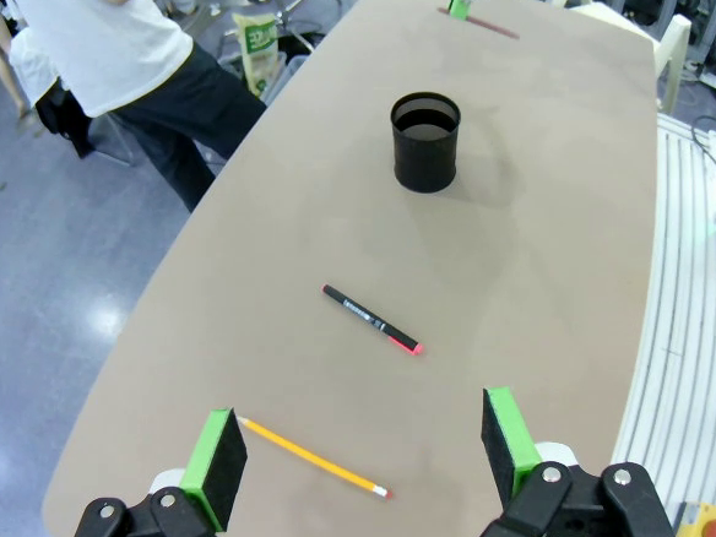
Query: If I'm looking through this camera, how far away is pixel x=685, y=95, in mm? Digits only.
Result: 1818
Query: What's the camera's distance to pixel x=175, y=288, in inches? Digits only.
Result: 21.6
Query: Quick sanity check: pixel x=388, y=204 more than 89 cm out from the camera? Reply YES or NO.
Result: NO.
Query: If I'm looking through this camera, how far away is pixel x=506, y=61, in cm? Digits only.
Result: 67.0
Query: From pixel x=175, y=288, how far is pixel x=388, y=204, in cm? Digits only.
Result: 29.7
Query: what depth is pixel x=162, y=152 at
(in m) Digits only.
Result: 1.269
